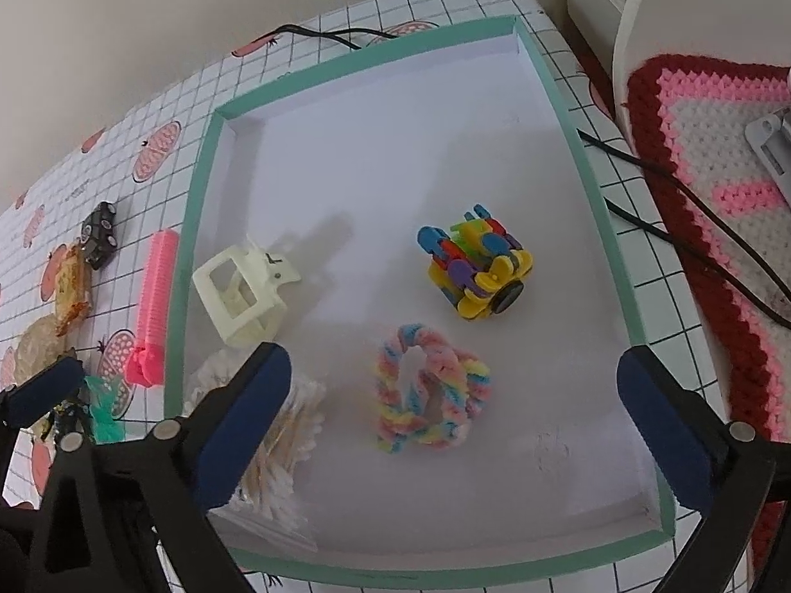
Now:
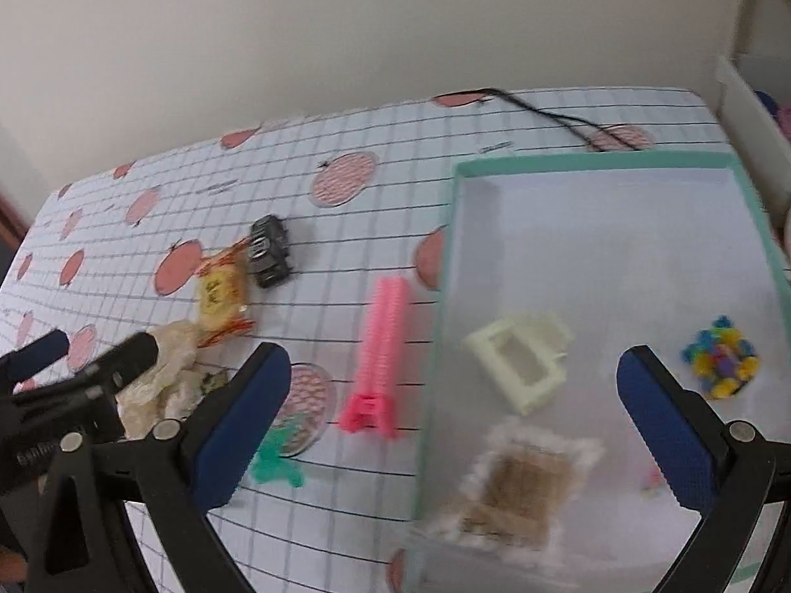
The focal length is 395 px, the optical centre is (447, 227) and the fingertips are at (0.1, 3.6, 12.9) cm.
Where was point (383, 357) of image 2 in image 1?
[150, 308]
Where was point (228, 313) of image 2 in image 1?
[71, 299]
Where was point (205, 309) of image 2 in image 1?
[58, 301]
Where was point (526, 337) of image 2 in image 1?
[241, 267]
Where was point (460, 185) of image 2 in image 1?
[222, 128]
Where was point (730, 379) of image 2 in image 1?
[467, 290]
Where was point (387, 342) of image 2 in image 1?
[153, 294]
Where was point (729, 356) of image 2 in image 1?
[465, 258]
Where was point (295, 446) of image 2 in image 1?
[121, 407]
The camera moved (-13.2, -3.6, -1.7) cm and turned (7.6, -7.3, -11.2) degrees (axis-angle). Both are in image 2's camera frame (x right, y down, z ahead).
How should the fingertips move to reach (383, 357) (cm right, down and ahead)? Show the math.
In image 1: (150, 308)
Lens distortion: too large to triangulate
Estimated depth: about 22.7 cm
Right of the camera: about -3.8 cm
Down from the camera: about 7.9 cm
Offset = (right, down, depth) - fingertips = (-3.8, 7.9, 22.7) - (0.1, 3.6, 12.9) = (-3.9, 4.3, 9.8) cm
Between the fingers? no
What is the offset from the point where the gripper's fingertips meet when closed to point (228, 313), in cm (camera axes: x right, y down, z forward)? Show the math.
In image 1: (71, 299)
Lens distortion: too large to triangulate
Estimated depth: about 26.6 cm
Right of the camera: about -16.9 cm
Down from the camera: about 6.7 cm
Offset = (right, down, depth) - fingertips = (-16.9, 6.7, 26.6) - (0.1, 3.6, 12.9) = (-17.0, 3.1, 13.7) cm
Between the fingers? no
